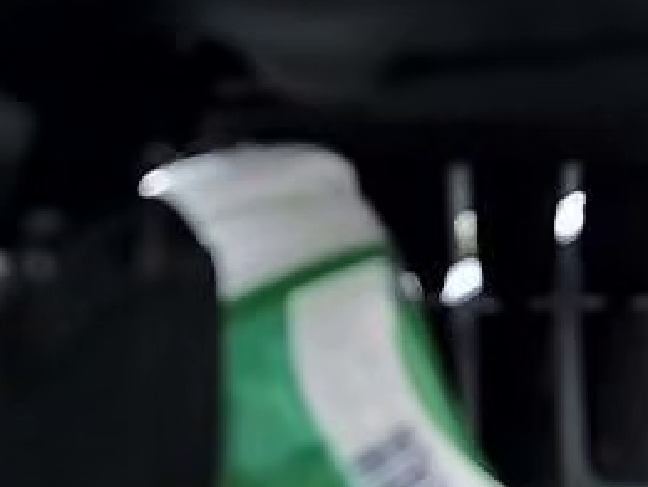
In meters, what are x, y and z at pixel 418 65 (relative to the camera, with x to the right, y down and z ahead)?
(0.008, -0.014, 0.061)

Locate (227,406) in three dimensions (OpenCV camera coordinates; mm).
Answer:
(-10, 17, 79)

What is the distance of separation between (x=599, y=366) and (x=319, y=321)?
0.210ft

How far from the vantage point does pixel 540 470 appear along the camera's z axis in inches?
4.90

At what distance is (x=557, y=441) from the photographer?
12.7cm

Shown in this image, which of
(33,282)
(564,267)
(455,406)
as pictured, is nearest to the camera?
(33,282)

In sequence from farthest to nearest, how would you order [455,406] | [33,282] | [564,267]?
[564,267], [455,406], [33,282]

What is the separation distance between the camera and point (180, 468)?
7.4 centimetres

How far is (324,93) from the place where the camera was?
2.65 inches

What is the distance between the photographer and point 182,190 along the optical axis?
84 mm

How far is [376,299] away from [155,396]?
0.087ft

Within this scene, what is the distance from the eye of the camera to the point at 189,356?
73 millimetres

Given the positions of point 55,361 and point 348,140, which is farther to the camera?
point 348,140

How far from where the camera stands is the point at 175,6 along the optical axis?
0.058 meters

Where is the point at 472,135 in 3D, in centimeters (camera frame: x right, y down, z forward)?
(1.5, -1.1, 7.7)

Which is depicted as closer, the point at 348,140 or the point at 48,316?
the point at 48,316

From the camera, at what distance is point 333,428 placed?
0.079 meters

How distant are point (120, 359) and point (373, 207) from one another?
67 mm

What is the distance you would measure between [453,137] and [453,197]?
5.0cm

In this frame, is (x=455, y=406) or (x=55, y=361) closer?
(x=55, y=361)

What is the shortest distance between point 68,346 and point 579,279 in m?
0.093

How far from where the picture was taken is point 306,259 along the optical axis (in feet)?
0.277

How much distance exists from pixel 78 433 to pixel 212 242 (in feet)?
0.075
